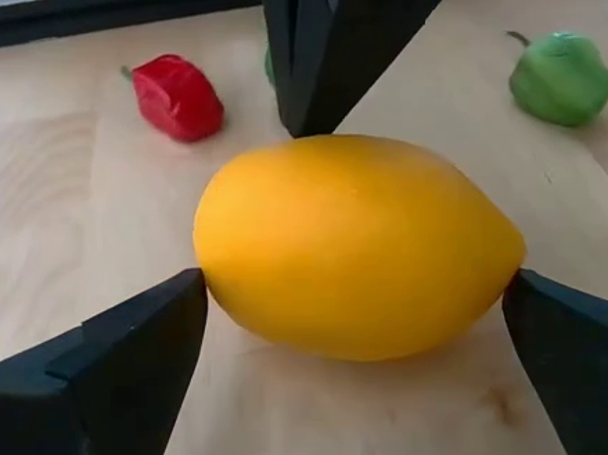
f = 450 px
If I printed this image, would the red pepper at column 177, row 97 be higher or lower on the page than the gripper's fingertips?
Higher
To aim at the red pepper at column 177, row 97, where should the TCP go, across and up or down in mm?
Left: 61 millimetres / up: 41 millimetres
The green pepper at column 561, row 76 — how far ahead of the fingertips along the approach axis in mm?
70 millimetres
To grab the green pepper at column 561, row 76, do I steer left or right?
Right
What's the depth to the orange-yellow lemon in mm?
83 millimetres
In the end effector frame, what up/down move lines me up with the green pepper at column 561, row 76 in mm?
Up: 49 millimetres
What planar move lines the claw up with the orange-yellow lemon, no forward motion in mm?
Left: 2 millimetres / up: 22 millimetres
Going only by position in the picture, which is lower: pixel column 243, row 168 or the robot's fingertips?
The robot's fingertips
